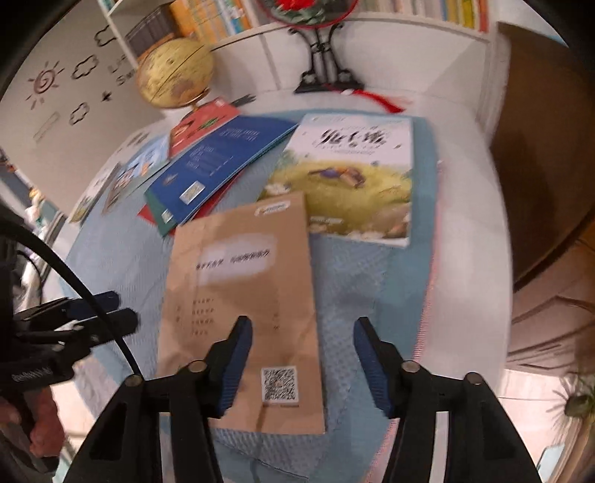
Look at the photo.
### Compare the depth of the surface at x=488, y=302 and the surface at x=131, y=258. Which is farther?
The surface at x=131, y=258 is deeper.

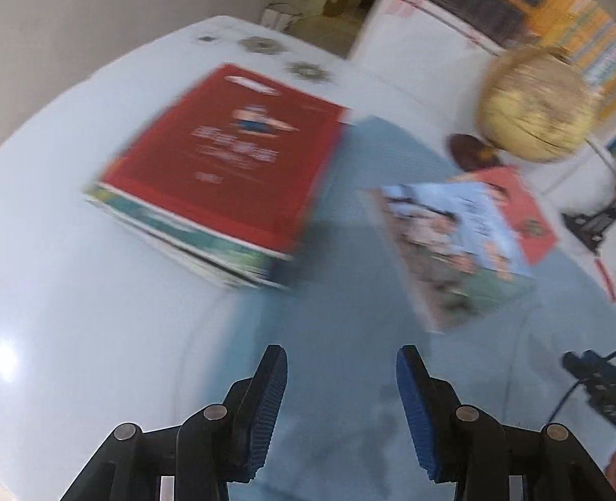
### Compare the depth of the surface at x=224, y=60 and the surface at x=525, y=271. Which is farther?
The surface at x=224, y=60 is deeper.

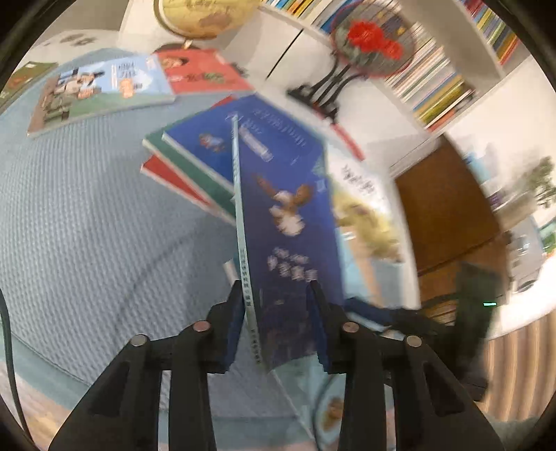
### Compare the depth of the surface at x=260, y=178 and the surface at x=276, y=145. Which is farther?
The surface at x=276, y=145 is deeper.

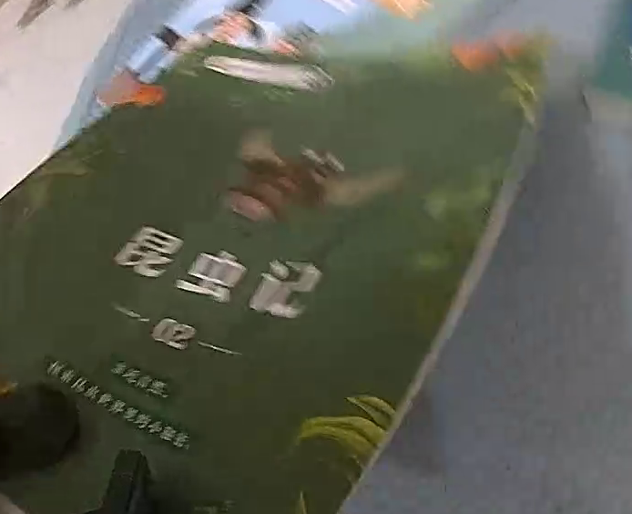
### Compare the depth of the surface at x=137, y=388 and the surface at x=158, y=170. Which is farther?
The surface at x=158, y=170 is deeper.

